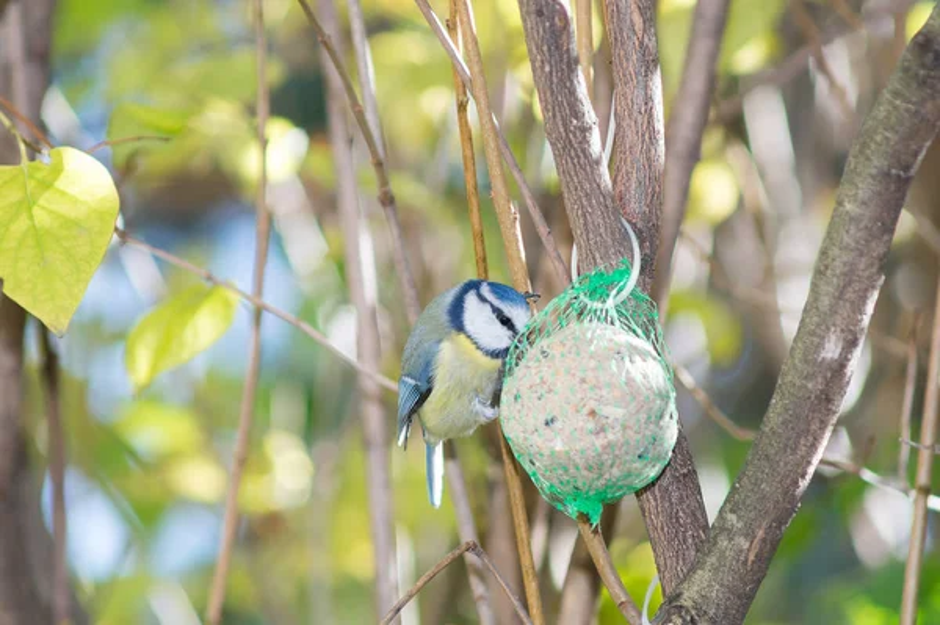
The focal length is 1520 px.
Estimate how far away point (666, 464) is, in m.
0.586
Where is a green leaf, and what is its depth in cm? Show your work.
Pixel: (177, 331)
Endpoints: (127, 370), (231, 292)
Size in the image = sqrt((231 - 127)^2 + (370 - 292)^2) = 130 px
Physical size: about 6.0 cm
Depth = focal length * physical size / size in the image = 1520 * 6.0 / 130 = 70.2 cm
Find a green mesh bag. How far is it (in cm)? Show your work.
Pixel: (591, 395)
Endpoints: (575, 517), (632, 232)
Size in the image = sqrt((632 - 575)^2 + (517 - 232)^2) = 291 px
Physical size: about 11.3 cm
Depth = focal length * physical size / size in the image = 1520 * 11.3 / 291 = 59.0 cm
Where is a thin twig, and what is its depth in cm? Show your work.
Pixel: (256, 303)
Endpoints: (118, 227), (397, 387)
Size in the image = sqrt((397 - 118)^2 + (387 - 227)^2) = 322 px
Physical size: about 14.6 cm
Depth = focal length * physical size / size in the image = 1520 * 14.6 / 322 = 68.9 cm
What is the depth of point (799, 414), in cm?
54.7
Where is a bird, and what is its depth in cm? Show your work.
Pixel: (456, 365)
Endpoints: (428, 497), (489, 281)
Size in the image = sqrt((489 - 428)^2 + (497 - 281)^2) = 224 px
Physical size: about 11.7 cm
Depth = focal length * physical size / size in the image = 1520 * 11.7 / 224 = 79.4 cm
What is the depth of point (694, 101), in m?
0.672
